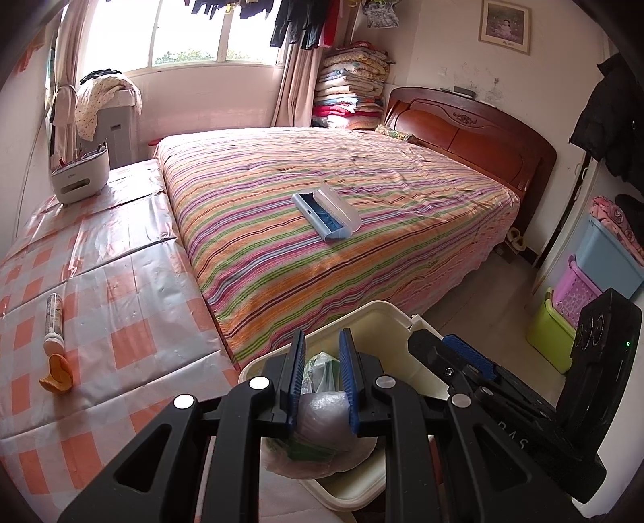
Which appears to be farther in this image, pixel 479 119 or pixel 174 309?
pixel 479 119

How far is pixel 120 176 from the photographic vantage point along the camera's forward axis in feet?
1.882

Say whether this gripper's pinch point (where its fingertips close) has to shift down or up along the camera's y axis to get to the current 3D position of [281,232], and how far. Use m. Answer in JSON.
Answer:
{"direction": "up", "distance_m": 0.104}

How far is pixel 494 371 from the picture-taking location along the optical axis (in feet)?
0.520

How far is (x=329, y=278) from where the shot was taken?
360mm

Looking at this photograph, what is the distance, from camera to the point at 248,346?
0.929 feet

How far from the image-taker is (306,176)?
2.049 feet

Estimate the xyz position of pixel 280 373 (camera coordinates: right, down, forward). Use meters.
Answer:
(-0.015, 0.037, 0.084)

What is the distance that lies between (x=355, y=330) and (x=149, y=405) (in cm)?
25.3

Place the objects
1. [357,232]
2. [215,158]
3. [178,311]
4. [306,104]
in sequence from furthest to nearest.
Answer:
1. [306,104]
2. [215,158]
3. [357,232]
4. [178,311]

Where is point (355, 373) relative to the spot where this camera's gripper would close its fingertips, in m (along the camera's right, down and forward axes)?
(0.012, 0.002, -0.047)

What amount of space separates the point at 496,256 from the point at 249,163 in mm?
1786

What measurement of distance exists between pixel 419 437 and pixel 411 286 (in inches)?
22.32

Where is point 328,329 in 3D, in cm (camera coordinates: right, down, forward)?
(0.7, 6.1, 26.8)

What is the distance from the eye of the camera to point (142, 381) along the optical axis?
0.601ft

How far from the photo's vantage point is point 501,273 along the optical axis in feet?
4.520

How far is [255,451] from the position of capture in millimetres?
51

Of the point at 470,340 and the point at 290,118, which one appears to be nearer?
the point at 470,340

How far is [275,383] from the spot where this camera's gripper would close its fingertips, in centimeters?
5.4

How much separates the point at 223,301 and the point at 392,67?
2.898 metres

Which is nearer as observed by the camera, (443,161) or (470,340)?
(470,340)

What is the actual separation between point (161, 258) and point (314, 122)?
269.2cm

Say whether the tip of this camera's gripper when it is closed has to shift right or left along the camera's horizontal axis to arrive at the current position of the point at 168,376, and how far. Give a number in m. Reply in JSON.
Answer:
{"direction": "left", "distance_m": 0.153}

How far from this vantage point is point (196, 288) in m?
0.300

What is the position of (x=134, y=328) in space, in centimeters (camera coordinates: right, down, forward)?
(-22.2, 6.5, 22.6)

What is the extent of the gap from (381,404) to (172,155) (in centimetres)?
108.2

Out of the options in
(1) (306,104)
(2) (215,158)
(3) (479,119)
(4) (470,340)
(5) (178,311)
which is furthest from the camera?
(1) (306,104)
